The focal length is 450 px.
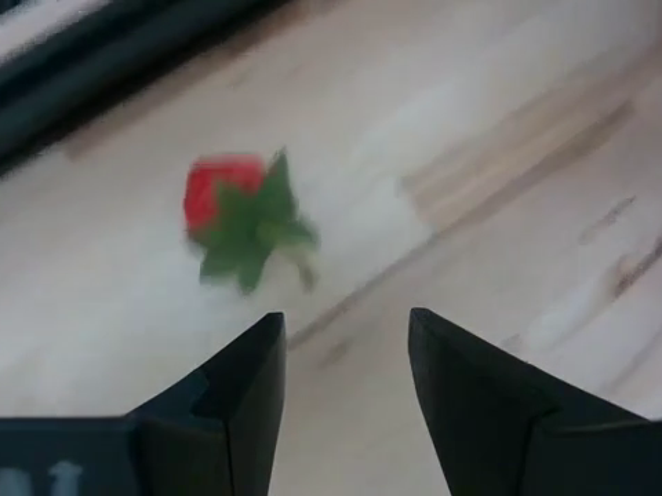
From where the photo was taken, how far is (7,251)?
0.439 feet

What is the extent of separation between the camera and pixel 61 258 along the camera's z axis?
0.445 feet

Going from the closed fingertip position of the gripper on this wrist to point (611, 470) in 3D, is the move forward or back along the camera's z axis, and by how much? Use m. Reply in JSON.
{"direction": "back", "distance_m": 0.063}

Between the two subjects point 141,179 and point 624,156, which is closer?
point 141,179

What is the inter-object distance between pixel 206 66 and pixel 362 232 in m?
0.076

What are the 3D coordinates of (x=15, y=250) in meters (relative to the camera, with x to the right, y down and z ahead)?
(-0.100, 0.001, 0.134)

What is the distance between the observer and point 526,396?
65 millimetres

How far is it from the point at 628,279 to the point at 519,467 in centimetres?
12.4

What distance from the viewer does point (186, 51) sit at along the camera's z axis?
141mm

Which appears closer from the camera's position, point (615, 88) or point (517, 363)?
point (517, 363)

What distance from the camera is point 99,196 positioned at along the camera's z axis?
0.139m

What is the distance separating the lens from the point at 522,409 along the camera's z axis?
62mm

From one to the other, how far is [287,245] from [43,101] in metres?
0.083

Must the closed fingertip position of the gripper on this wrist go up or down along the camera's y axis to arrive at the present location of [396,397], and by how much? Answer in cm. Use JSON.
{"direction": "down", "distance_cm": 2.8}

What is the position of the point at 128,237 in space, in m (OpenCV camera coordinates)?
(-0.065, -0.003, 0.139)

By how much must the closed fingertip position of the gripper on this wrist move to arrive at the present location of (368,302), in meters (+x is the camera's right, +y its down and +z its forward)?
(0.009, -0.002, 0.037)

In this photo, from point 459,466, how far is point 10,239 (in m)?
0.142

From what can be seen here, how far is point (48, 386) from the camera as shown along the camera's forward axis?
0.132 m

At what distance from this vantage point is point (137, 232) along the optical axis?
0.139m

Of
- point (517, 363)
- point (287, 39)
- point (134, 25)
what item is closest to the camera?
point (517, 363)

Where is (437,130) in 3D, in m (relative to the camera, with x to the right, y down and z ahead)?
(0.036, -0.040, 0.155)

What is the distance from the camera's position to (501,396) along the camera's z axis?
0.218 feet

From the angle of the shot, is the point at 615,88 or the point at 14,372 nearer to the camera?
the point at 14,372

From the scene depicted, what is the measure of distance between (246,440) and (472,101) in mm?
136

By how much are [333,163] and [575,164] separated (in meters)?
0.085

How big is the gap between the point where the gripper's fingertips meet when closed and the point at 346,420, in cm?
4.8

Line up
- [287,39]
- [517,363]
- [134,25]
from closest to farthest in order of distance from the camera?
[517,363] < [134,25] < [287,39]
